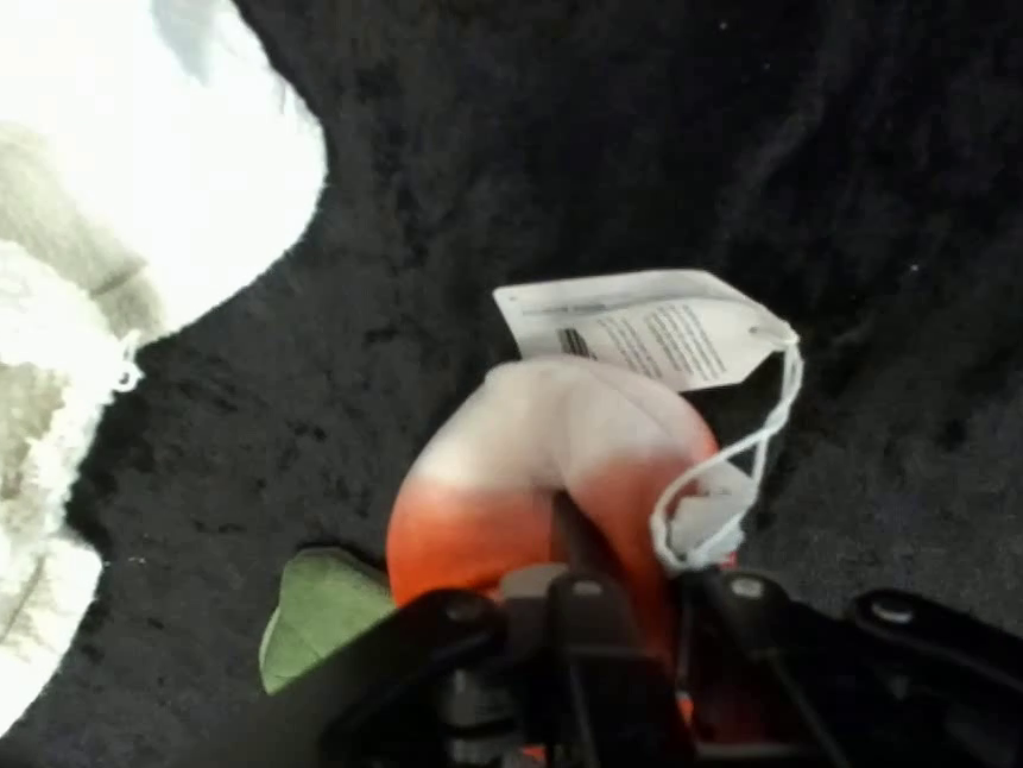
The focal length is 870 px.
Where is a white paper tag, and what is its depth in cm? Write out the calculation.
Location: (670, 325)
Edges: (519, 346), (780, 319)
Size in pixels = sqrt((780 - 519)^2 + (346 - 319)^2) = 262 px
Physical size: about 5.3 cm
Distance from the camera = focal length * physical size / size in pixels = 870 * 5.3 / 262 = 17.6 cm
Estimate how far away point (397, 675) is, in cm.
10.7
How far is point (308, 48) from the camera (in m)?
0.161
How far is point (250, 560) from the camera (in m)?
0.222
